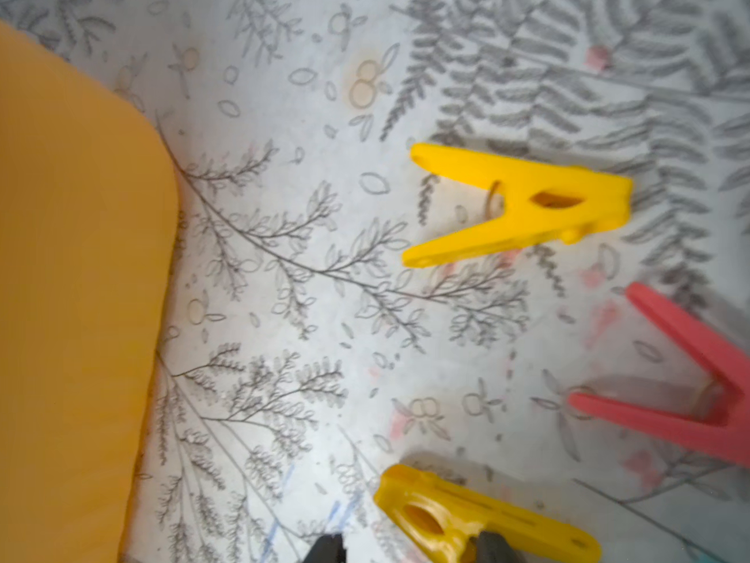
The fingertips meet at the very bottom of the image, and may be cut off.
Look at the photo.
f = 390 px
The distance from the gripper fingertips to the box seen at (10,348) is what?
11.2 centimeters
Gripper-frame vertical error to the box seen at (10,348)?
Up by 4.1 centimeters
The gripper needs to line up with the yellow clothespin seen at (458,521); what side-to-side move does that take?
Right by 1.2 centimeters
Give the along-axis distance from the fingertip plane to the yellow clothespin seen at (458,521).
0.7 centimeters
